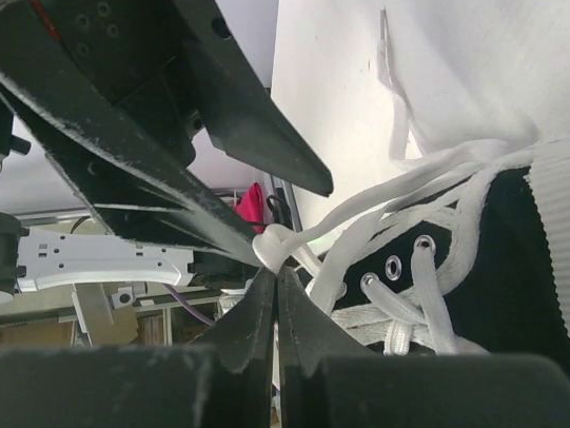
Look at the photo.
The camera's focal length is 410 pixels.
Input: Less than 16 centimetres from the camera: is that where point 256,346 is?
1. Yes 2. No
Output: 1
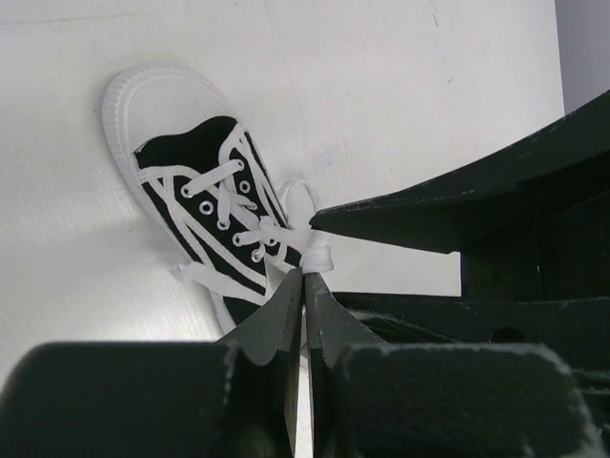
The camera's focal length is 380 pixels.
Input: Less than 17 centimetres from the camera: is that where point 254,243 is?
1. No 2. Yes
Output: 1
